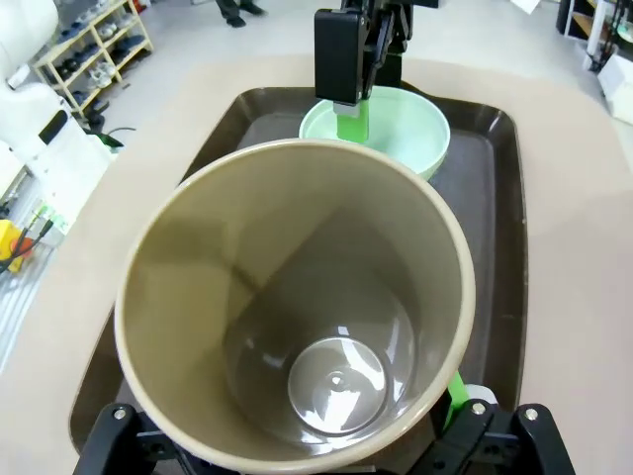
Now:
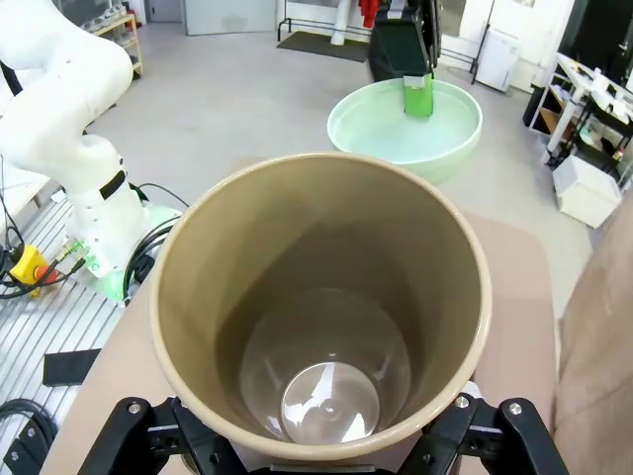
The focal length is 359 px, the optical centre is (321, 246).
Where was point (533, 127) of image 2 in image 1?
[569, 34]
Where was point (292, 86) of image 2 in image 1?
[305, 28]
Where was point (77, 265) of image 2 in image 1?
[45, 228]
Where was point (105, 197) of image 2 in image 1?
[47, 142]
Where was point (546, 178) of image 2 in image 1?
[592, 83]
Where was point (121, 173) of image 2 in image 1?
[61, 113]
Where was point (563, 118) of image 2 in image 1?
[596, 18]
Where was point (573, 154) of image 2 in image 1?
[615, 54]
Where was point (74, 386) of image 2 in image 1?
hidden
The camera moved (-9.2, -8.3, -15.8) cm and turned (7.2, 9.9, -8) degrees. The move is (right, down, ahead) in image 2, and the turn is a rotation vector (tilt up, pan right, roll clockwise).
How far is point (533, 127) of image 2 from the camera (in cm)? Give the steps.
In image 1: (569, 34)
Lens distortion: too large to triangulate
Estimated depth ~ 258.5 cm
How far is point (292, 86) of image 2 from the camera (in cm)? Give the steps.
In image 1: (305, 28)
Lens distortion: too large to triangulate
Estimated depth ~ 259.7 cm
